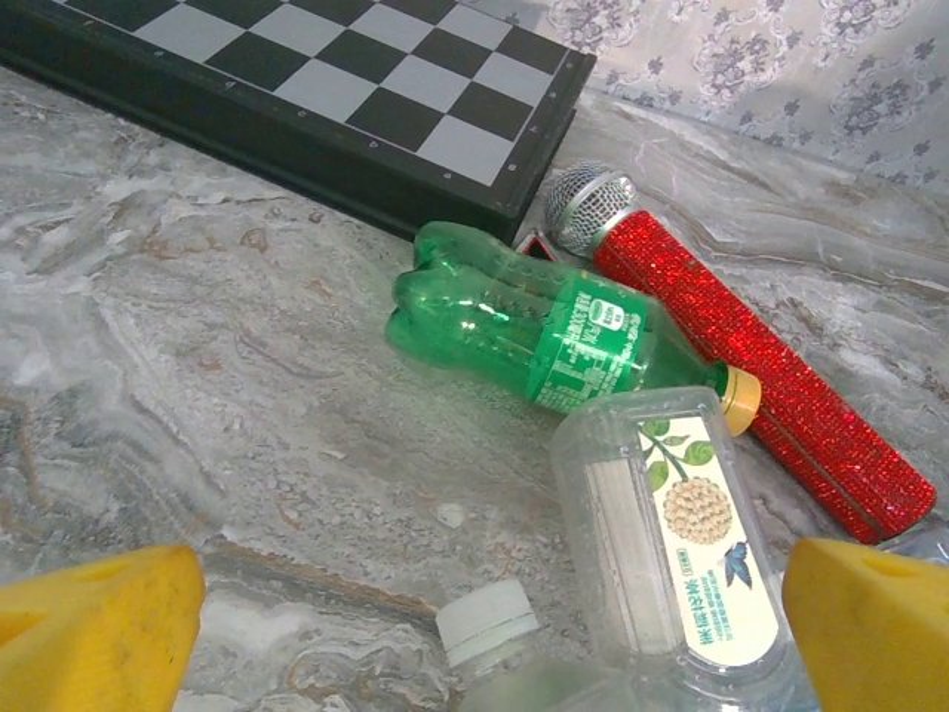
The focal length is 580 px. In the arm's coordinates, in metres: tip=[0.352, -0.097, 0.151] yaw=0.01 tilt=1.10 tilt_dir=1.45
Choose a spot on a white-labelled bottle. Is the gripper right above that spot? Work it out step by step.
White-labelled bottle: pixel (490, 629)
Spot straight below the gripper: (394, 682)
Error right in the picture ≈ 0.023 m
Error up in the picture ≈ 0.011 m
Picture right, in the arm's axes = (cos(yaw), sin(yaw)) = (cos(0.01), sin(0.01)) = (1.000, 0.010)
Picture up, in the arm's axes = (-sin(yaw), cos(yaw)) = (-0.010, 1.000)
Move = error right × picture right + error up × picture up = 0.023 × (1.000, 0.010) + 0.011 × (-0.010, 1.000) = (0.023, 0.011) m
New position = tip + move = (0.352, -0.097) + (0.023, 0.011) = (0.375, -0.086) m
Distance to move = √(0.023² + 0.011²) = 0.025 m
Lined up (within 0.02 m)? 0.025 ≥ 0.02, so no
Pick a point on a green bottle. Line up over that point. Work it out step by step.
Green bottle: pixel (555, 333)
Spot straight below the gripper: (394, 682)
Error right in the picture ≈ 0.045 m
Error up in the picture ≈ 0.115 m
Picture right, in the arm's axes = (cos(yaw), sin(yaw)) = (cos(0.01), sin(0.01)) = (1.000, 0.010)
Picture up, in the arm's axes = (-sin(yaw), cos(yaw)) = (-0.010, 1.000)
Move = error right × picture right + error up × picture up = 0.045 × (1.000, 0.010) + 0.115 × (-0.010, 1.000) = (0.044, 0.115) m
New position = tip + move = (0.352, -0.097) + (0.044, 0.115) = (0.396, 0.018) m
Distance to move = √(0.044² + 0.115²) = 0.123 m
Lined up before moving (within 0.02 m)? 0.123 ≥ 0.02, so no
